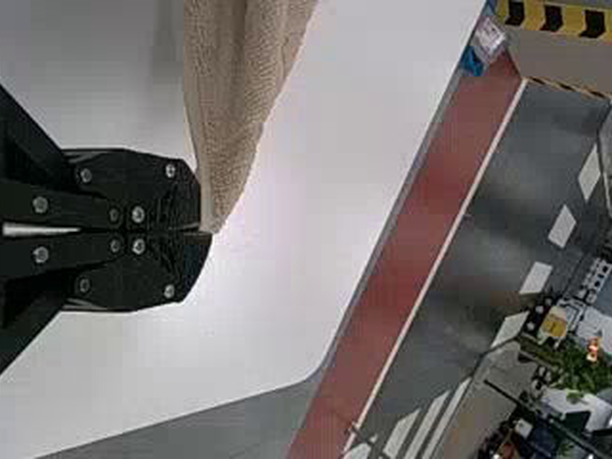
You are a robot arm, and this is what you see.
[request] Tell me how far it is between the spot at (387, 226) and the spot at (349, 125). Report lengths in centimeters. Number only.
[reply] 185
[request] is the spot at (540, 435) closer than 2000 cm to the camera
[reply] Yes.
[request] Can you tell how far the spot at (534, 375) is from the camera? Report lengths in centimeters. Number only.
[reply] 877
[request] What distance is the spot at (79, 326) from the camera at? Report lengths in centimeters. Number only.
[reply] 31
